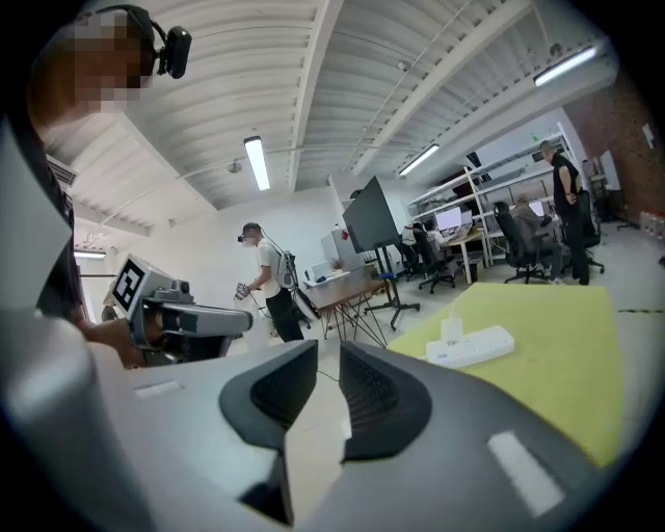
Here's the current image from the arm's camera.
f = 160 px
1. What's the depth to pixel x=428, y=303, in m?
2.006 metres
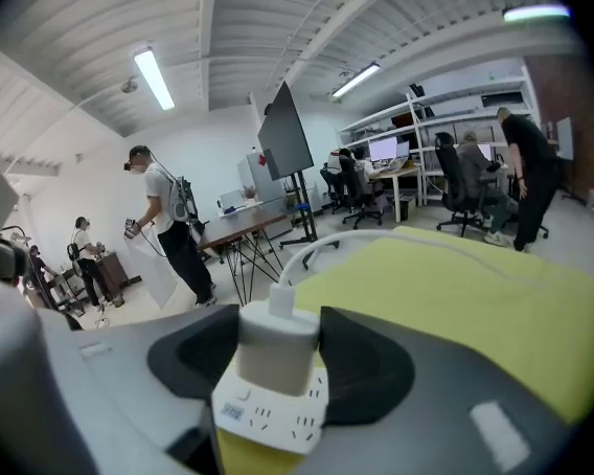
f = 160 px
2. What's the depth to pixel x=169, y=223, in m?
1.111 metres
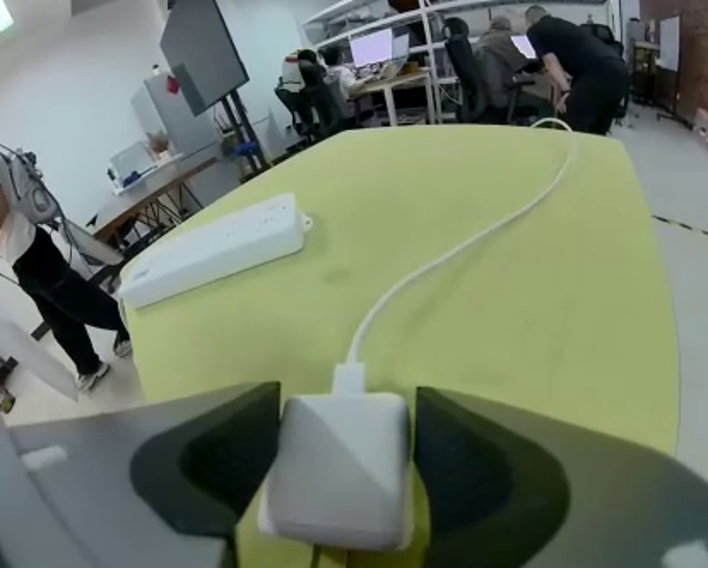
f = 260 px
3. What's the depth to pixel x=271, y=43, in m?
2.475 metres
